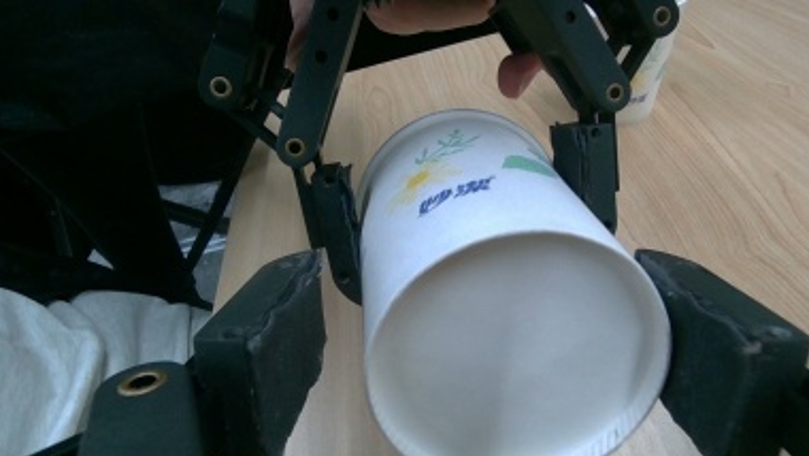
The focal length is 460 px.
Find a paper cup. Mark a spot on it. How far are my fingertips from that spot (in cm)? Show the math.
Where the fingertips would meet: at (474, 282), depth ≈ 11.2 cm
Paper cup: at (518, 331), depth ≈ 9.0 cm
Forward = object depth - fingertip depth = 9.0 - 11.2 = -2.2 cm
Right of the fingertips ≈ 0.7 cm
Down from the fingertips ≈ 0.8 cm
Distance = √(forward² + right² + down²) = √((-2.2)² + 0.7² + 0.8²) = 2.4 cm
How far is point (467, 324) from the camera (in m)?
0.09
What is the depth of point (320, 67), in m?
0.12
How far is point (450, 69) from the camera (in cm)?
42.8
